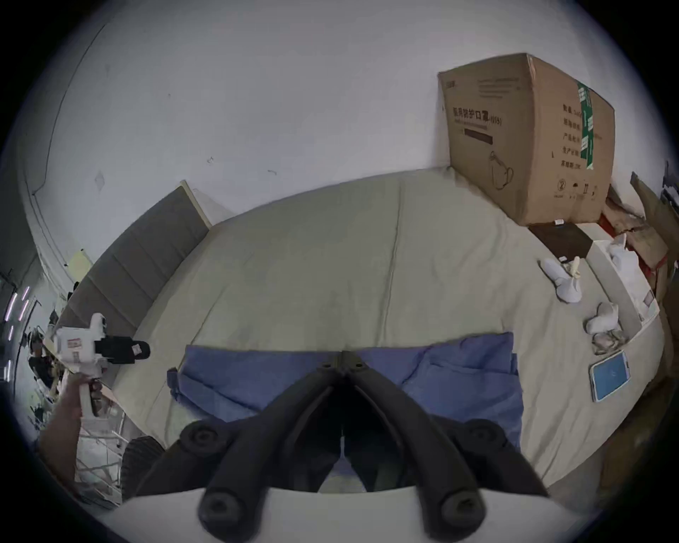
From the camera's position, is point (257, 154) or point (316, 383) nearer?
point (316, 383)

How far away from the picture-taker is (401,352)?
0.958 feet

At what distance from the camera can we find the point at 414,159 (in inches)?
33.86

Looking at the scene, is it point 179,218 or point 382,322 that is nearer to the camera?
point 382,322

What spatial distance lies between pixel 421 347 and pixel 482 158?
0.703 metres

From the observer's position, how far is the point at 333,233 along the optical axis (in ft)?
2.001

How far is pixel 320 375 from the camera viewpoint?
0.084 m

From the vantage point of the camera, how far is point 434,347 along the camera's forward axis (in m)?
0.280

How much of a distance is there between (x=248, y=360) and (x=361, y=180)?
0.885 m

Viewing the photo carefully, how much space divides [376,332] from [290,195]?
3.084ft

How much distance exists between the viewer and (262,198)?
1.054m

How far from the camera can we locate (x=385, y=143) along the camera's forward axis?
2.691ft

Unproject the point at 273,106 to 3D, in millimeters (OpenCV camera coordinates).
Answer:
(-313, -779, 703)

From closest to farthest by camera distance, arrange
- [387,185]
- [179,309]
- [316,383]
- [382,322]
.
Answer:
1. [316,383]
2. [382,322]
3. [179,309]
4. [387,185]

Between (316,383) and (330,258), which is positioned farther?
(330,258)

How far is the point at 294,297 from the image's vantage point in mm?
451

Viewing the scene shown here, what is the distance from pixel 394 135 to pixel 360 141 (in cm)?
17.0

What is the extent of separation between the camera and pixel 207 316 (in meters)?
0.490

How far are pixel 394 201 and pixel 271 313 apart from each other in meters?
0.538

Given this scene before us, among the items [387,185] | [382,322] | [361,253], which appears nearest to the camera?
[382,322]

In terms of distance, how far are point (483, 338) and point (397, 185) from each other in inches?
27.16

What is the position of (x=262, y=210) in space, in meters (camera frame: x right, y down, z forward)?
(-0.414, -0.331, 0.998)

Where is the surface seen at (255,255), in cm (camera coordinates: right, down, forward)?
(-28.9, -5.7, 65.2)
